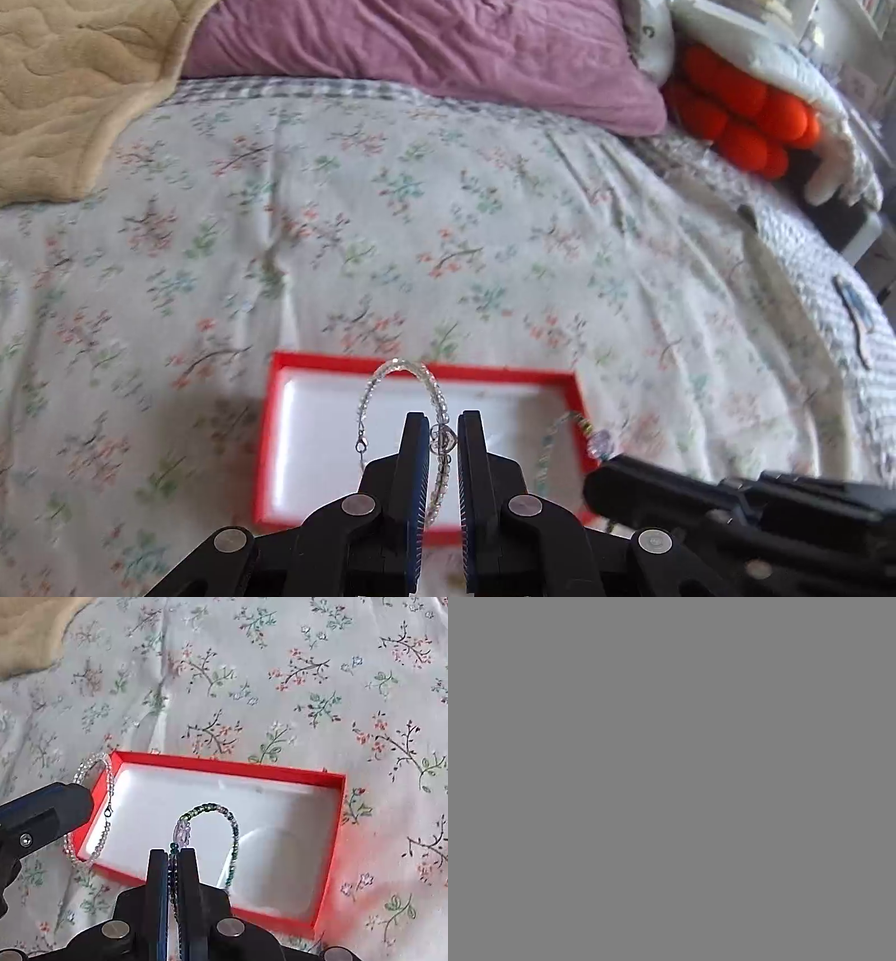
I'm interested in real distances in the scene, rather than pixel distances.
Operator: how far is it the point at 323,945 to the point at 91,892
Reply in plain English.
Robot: Roughly 19.1 centimetres in a straight line.
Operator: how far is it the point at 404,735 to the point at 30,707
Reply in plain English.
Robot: Roughly 50.5 centimetres in a straight line.
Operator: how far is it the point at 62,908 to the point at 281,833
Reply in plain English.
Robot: Roughly 19.6 centimetres in a straight line.
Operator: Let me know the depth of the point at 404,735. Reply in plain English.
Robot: The camera is 25.7 centimetres from the point at 404,735.
